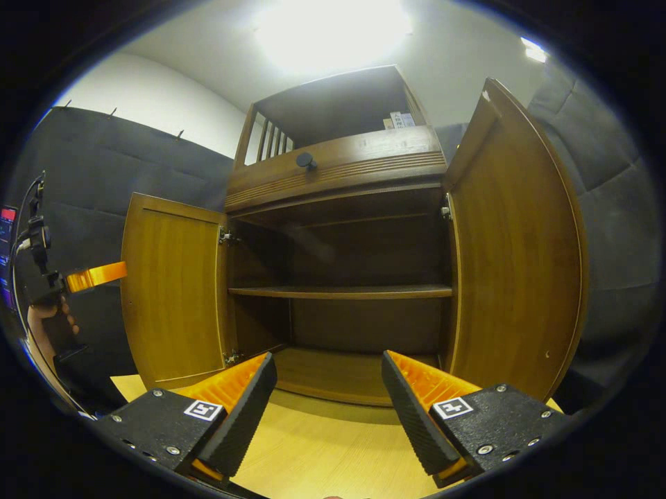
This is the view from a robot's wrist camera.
Looking at point (320, 154) and point (195, 130), the camera sits closer to point (320, 154).
The z-distance from the camera to point (353, 239) is 76.6 centimetres.
From where the picture was taken, point (334, 197) is about 44.5 centimetres away.
The nearer to the camera, of point (196, 379) and point (347, 109), is point (196, 379).
Looking through the camera, point (212, 168) is about 128.1 centimetres away.
